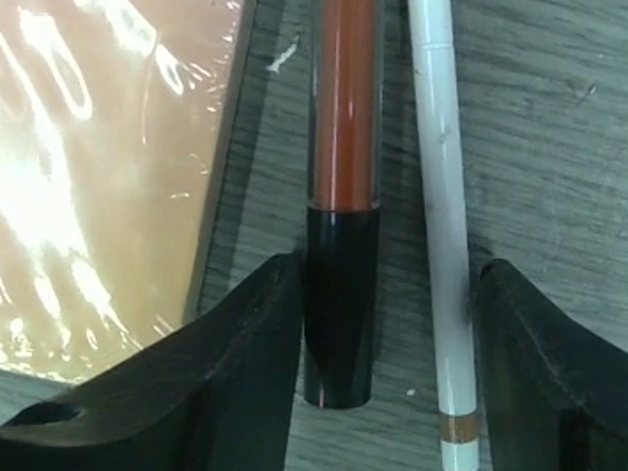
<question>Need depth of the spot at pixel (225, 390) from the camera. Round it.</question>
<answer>9 cm</answer>
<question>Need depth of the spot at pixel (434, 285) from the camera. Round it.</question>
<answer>15 cm</answer>
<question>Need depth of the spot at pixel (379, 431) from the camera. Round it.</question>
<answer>16 cm</answer>
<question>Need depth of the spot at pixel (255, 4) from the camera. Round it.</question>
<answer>14 cm</answer>
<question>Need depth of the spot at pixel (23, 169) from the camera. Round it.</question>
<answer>15 cm</answer>
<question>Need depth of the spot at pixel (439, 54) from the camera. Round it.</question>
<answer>14 cm</answer>
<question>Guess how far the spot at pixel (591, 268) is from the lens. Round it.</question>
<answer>15 cm</answer>
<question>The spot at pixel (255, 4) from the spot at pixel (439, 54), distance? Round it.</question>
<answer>4 cm</answer>
